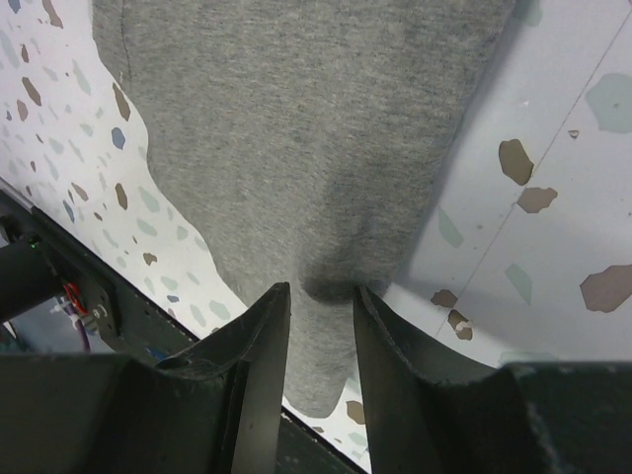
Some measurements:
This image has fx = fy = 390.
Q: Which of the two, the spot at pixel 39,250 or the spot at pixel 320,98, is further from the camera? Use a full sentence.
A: Of the two, the spot at pixel 39,250 and the spot at pixel 320,98, the farther is the spot at pixel 39,250.
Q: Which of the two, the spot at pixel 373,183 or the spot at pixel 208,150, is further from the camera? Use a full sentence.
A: Of the two, the spot at pixel 373,183 and the spot at pixel 208,150, the farther is the spot at pixel 208,150.
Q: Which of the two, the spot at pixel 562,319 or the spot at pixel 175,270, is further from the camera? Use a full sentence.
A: Of the two, the spot at pixel 562,319 and the spot at pixel 175,270, the farther is the spot at pixel 175,270.
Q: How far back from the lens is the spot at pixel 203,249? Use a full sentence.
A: Measured from the camera, the spot at pixel 203,249 is 9.0 in away.
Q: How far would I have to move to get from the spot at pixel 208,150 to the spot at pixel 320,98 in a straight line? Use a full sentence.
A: The actual distance between the spot at pixel 208,150 and the spot at pixel 320,98 is close to 2.7 in.
